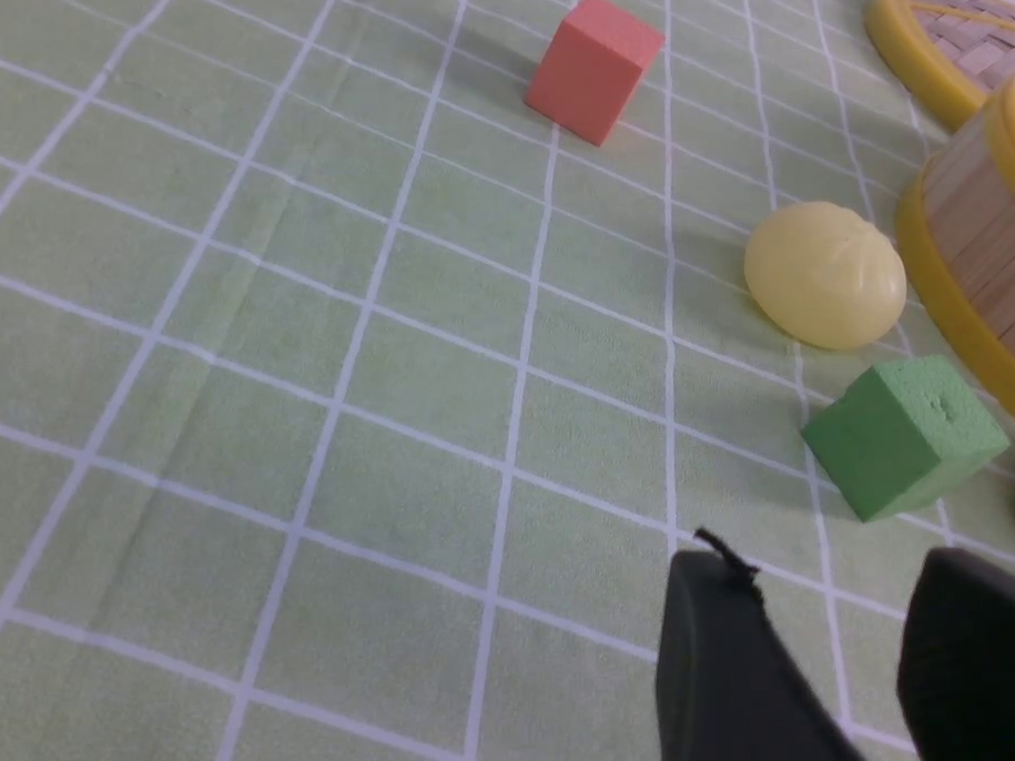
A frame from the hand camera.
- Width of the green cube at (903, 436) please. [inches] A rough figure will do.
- 2 in.
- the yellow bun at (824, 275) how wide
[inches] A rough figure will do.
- 2 in.
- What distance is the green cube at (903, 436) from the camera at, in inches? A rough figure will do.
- 11 in.
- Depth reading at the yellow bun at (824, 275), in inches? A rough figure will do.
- 13 in.
